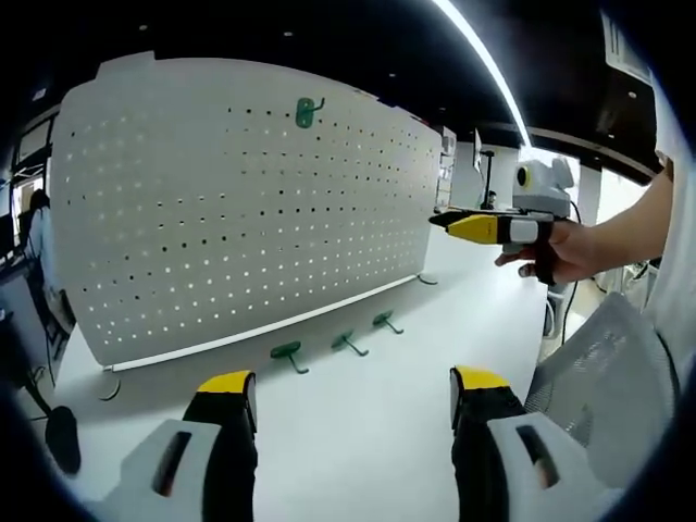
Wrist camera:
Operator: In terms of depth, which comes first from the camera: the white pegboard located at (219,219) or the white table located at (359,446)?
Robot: white table
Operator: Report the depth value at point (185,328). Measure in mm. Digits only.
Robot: 239
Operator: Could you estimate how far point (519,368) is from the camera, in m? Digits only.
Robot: 0.268
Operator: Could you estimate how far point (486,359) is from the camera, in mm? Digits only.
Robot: 295
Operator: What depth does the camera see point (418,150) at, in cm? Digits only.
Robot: 42.9
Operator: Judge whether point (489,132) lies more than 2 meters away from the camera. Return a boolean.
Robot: true
